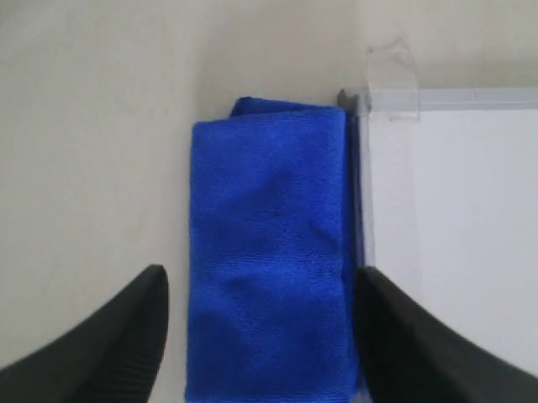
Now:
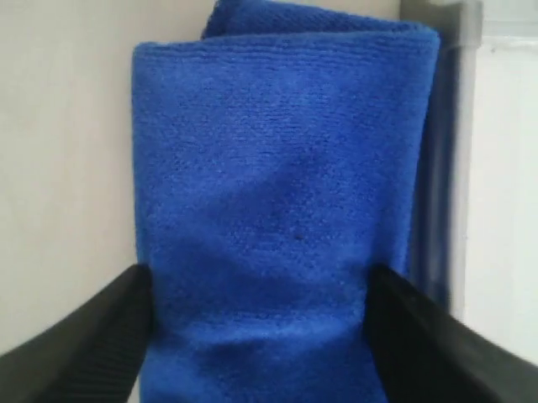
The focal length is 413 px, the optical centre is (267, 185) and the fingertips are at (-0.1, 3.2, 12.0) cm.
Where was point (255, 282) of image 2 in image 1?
[253, 240]
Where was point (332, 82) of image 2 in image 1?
[293, 135]
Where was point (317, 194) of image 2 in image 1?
[287, 192]
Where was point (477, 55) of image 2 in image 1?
[371, 121]
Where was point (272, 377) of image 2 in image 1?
[264, 297]
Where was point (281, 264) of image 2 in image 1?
[267, 229]
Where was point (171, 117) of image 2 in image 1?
[212, 156]
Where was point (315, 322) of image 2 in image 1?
[287, 264]
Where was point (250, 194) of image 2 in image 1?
[251, 194]
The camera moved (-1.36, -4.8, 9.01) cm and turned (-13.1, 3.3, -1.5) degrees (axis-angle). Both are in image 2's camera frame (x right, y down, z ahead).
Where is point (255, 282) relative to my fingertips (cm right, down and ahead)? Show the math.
Same point in image 1: (253, 240)
Lens distortion: small
Without the rotation = (253, 240) rotated by (13.1, -3.3, 1.5) degrees = (229, 144)
Disparity in y = 144 - 282 = -138 px
Pixels from centre = 144 - 185 = -41 px
Depth = (focal length · move down - pixels from centre · move ahead) / disparity = (413 · (-4.8) - (-41) · 9.01) / (-138) = (-1982.4 - (-369.41)) / (-138) = -1612.99 / (-138) = 11.7 cm
Right of the camera = (x - centre x) · depth / focal length = (255 - 267) · 11.7 / 413 = -0.3 cm
Down from the camera = (y - centre y) · depth / focal length = (282 - 185) · 11.7 / 413 = 2.7 cm
Offset = (right, down, depth) - fingertips = (-0.3, 2.7, 11.7) - (-0.1, 3.2, 12.0) = (-0.2, -0.5, -0.3) cm
Between the fingers? yes
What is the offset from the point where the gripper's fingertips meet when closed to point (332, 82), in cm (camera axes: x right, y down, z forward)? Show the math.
Same point in image 1: (293, 135)
Lens distortion: small
Without the rotation = (293, 135) rotated by (13.1, -3.3, 1.5) degrees = (273, 35)
Disparity in x = 273 - 332 = -59 px
Pixels from centre = 273 - 267 = 6 px
Depth = (focal length · move right - pixels from centre · move ahead) / disparity = (413 · (-1.36) - 6 · 9.01) / (-59) = (-561.68 - 54.06) / (-59) = -615.74 / (-59) = 10.4 cm
Right of the camera = (x - centre x) · depth / focal length = (332 - 267) · 10.4 / 413 = 1.6 cm
Down from the camera = (y - centre y) · depth / focal length = (82 - 185) · 10.4 / 413 = -2.6 cm
Offset = (right, down, depth) - fingertips = (1.6, -2.6, 10.4) - (-0.1, 3.2, 12.0) = (1.7, -5.8, -1.6) cm
Between the fingers? no
